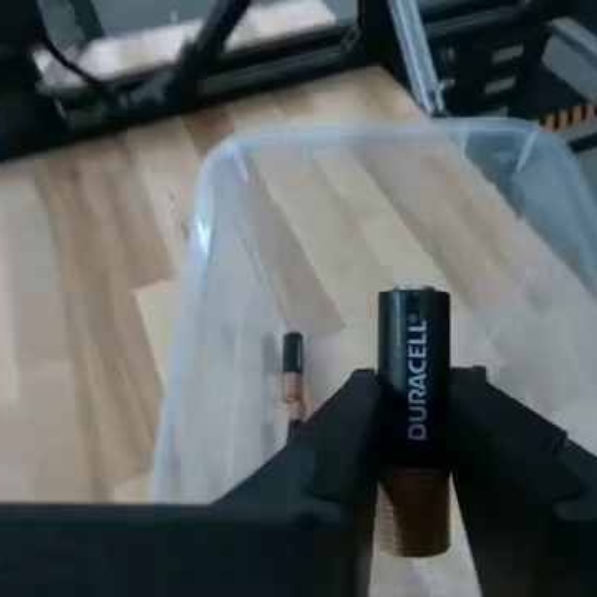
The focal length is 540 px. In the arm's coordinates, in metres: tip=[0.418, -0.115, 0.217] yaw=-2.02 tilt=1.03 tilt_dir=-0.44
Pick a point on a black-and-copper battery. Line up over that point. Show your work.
Black-and-copper battery: pixel (415, 355)
Where the gripper would land: (420, 396)
Offset right in the picture ≈ -0.001 m
Offset up in the picture ≈ -0.004 m
Picture right, in the arm's axes = (cos(yaw), sin(yaw)) = (cos(-2.02), sin(-2.02)) = (-0.434, -0.901)
Picture up, in the arm's axes = (-sin(yaw), cos(yaw)) = (0.901, -0.434)
Move = offset right × picture right + offset up × picture up = -0.001 × (-0.434, -0.901) + (-0.004) × (0.901, -0.434) = (-0.003, 0.003) m
Target = tip + move = (0.418, -0.115) + (-0.003, 0.003) = (0.415, -0.112) m
Length of the move = √((-0.003)² + 0.003²) = 0.004 m
Lined up before the move (within 0.02 m)? 0.004 < 0.02, so yes
